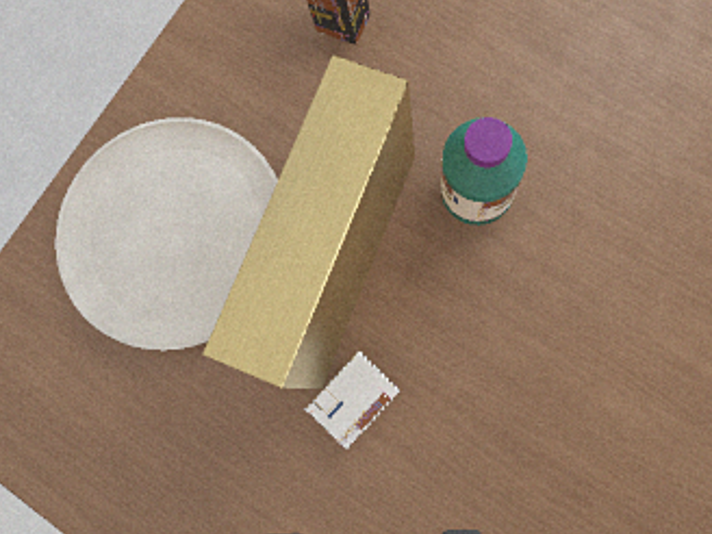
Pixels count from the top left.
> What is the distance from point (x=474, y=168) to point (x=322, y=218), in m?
0.11 m
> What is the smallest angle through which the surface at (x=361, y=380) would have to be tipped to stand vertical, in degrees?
90°
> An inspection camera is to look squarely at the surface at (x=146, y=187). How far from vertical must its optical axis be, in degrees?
0°
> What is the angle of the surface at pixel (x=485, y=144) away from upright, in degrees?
90°
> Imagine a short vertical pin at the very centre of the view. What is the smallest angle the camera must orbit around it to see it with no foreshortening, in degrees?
79°
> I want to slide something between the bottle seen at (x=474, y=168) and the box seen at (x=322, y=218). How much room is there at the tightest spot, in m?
0.03 m
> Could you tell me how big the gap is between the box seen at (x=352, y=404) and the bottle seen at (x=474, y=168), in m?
0.13 m
